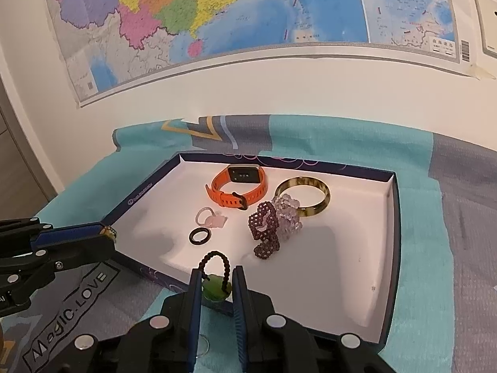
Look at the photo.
the orange watch seen at (234, 172) grip opening = 70 mm
estimated depth of the green pendant seen at (212, 284) = 127 mm
depth at the orange watch seen at (234, 172) = 303 mm
